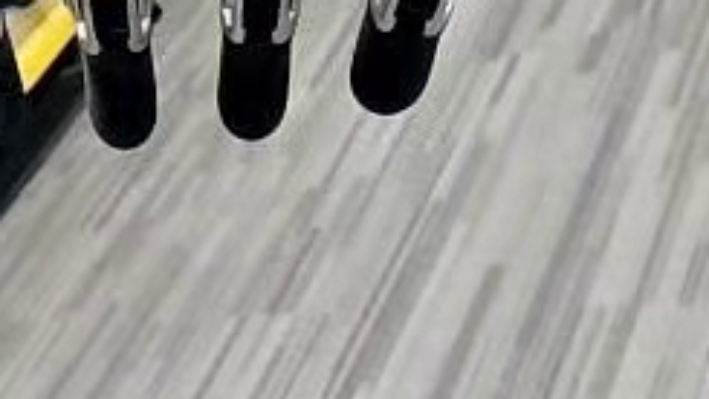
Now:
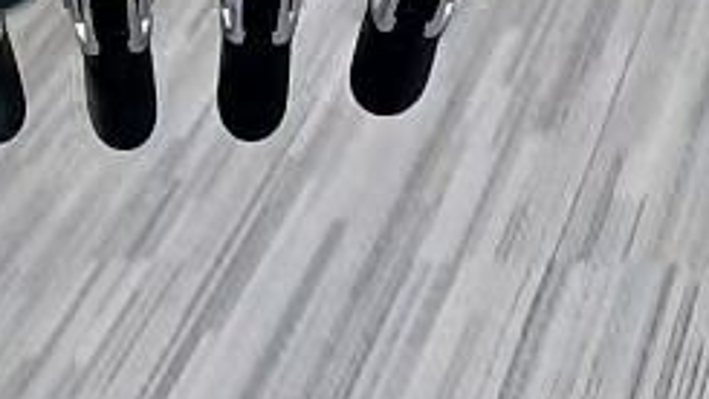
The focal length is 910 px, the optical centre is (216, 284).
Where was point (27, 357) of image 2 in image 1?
out of view
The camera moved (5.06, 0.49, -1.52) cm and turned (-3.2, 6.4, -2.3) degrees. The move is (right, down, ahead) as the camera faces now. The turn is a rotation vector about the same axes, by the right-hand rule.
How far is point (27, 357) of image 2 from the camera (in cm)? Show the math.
In image 1: out of view, so can't triangulate
Depth by eye: about 113.0 cm
